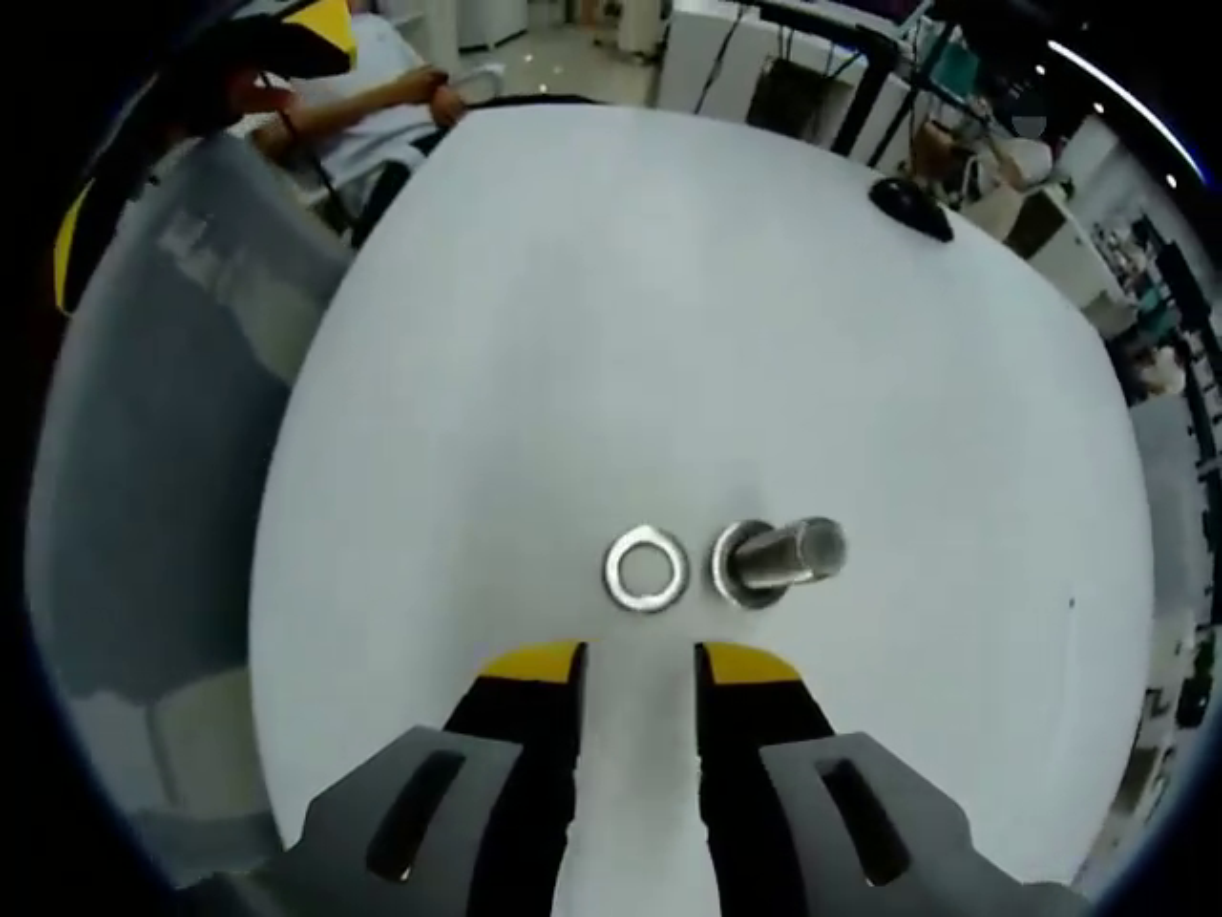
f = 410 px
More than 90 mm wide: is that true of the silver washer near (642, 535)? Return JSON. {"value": false}
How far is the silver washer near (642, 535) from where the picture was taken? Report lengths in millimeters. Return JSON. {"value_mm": 163}
